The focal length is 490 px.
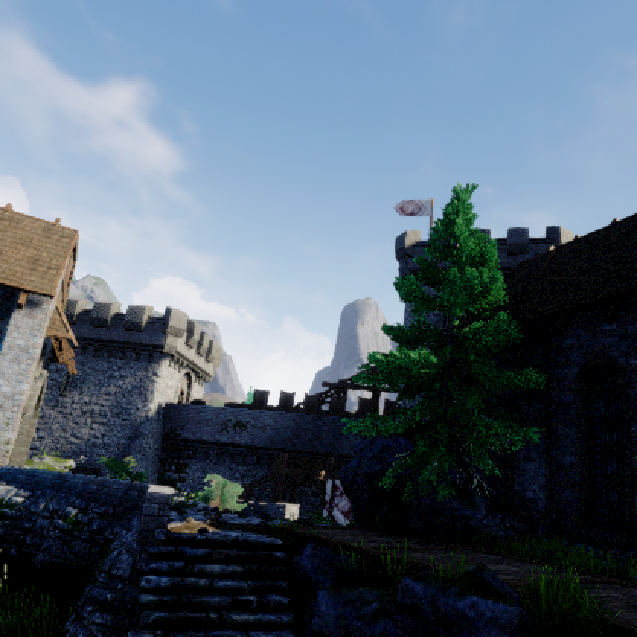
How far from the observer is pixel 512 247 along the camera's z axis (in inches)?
1237

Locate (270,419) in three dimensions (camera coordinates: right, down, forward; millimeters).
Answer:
(-3340, 7408, 35368)

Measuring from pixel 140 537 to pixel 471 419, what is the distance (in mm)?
6635

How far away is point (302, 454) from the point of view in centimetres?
3398

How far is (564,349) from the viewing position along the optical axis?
1217 centimetres

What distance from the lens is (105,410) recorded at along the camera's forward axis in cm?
3647

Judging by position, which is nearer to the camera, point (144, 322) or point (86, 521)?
point (86, 521)

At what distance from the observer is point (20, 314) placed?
1649 centimetres

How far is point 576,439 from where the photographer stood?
1104cm

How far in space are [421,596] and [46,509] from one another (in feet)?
35.2

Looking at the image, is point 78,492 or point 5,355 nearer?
point 78,492

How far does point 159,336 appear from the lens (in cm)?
3751

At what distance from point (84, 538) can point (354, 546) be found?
6.50m

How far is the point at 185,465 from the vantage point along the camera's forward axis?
119 feet

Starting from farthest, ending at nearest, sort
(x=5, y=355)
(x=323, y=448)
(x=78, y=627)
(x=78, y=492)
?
1. (x=323, y=448)
2. (x=5, y=355)
3. (x=78, y=492)
4. (x=78, y=627)

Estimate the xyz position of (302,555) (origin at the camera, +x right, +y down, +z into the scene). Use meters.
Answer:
(-0.27, 4.33, 8.71)

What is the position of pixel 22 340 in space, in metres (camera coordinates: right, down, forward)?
(-9.18, 0.76, 16.33)

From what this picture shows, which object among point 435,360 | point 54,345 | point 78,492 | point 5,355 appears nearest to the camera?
point 435,360

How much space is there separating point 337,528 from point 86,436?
1184 inches

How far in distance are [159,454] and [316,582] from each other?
30522 mm

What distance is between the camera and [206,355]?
4441 cm

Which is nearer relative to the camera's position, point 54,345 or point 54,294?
point 54,294

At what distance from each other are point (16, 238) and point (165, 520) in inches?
536
